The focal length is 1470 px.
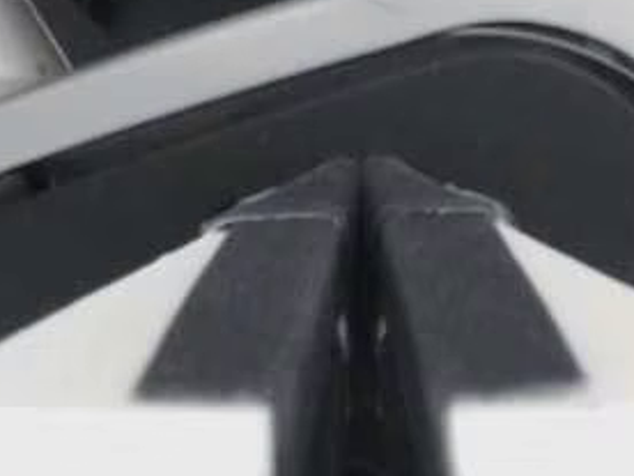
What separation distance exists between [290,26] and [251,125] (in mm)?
13

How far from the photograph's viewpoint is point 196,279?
9.1 centimetres

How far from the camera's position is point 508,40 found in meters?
0.171

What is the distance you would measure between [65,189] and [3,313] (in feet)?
0.051

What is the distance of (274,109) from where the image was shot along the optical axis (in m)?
0.169

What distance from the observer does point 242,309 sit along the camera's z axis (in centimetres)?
8.4

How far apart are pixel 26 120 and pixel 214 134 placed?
22 mm

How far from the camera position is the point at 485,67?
16.9 cm

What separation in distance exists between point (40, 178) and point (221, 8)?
31.4cm

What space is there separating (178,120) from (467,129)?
33mm

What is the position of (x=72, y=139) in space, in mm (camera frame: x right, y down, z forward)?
(-28, -11, 170)

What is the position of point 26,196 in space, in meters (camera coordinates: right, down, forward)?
(-0.033, -0.005, 0.169)

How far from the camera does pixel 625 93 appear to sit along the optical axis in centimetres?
17.1

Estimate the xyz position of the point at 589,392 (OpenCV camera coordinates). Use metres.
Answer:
(0.013, 0.007, 0.071)

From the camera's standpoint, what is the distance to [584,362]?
0.075 m

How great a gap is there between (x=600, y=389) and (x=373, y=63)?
10.2 cm

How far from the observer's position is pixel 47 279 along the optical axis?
166 millimetres

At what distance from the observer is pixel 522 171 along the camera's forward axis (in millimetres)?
166
